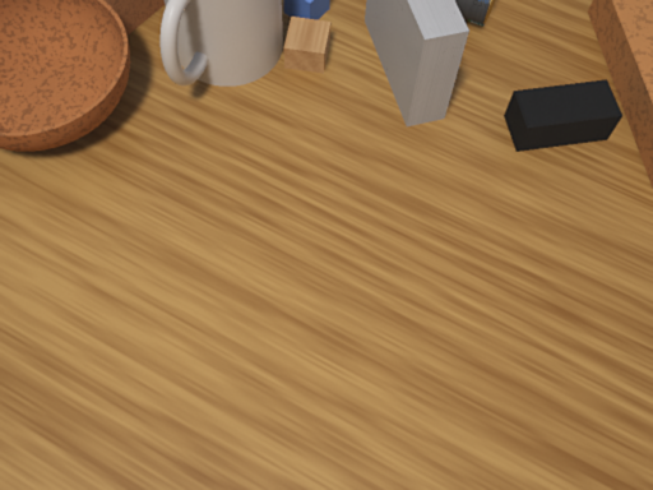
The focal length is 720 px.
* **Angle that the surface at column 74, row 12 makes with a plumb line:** 22 degrees
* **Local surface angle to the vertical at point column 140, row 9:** 0 degrees
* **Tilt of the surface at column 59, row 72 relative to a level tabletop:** 0 degrees
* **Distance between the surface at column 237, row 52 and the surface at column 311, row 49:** 5 cm
